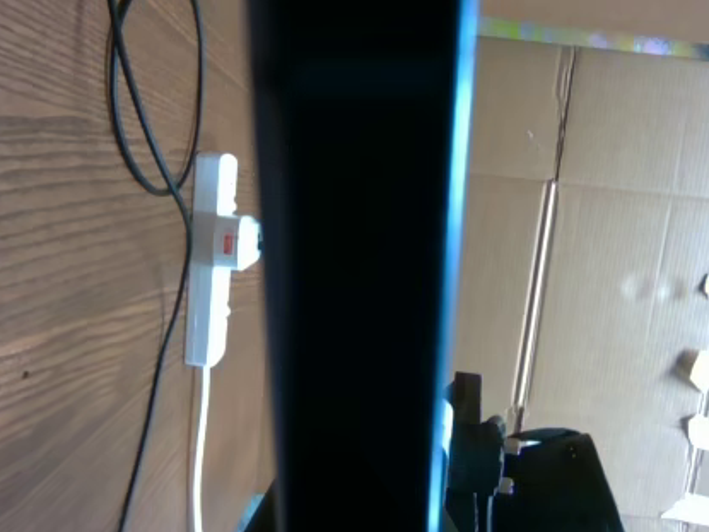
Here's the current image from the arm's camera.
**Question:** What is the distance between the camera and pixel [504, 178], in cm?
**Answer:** 89.4 cm

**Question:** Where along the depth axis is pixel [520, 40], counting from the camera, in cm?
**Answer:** 86.4 cm

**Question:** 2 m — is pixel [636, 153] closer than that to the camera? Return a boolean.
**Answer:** true

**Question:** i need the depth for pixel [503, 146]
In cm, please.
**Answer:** 88.7 cm

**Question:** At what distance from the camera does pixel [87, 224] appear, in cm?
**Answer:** 34.2 cm

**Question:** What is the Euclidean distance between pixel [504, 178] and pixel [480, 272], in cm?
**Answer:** 15.8 cm

